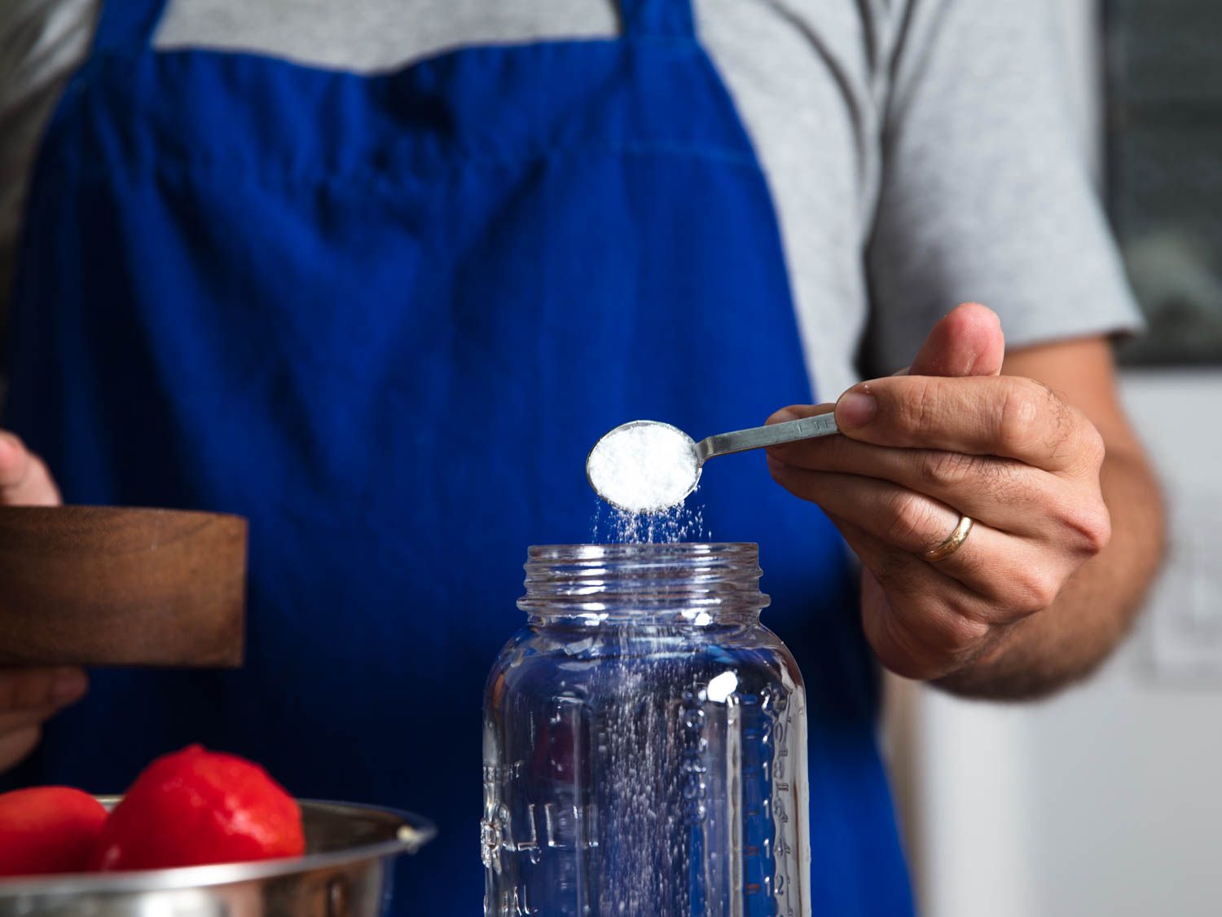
At full length, the jar threaded neck near (645, 582) measures close to 85 mm.
Measured from the camera, the jar threaded neck near (645, 582) is 697 mm away.
By my estimate, the red tomato near (200, 816) is 562 mm from the camera.
In the real world, the longest dimension of the red tomato near (200, 816) is about 58 mm.
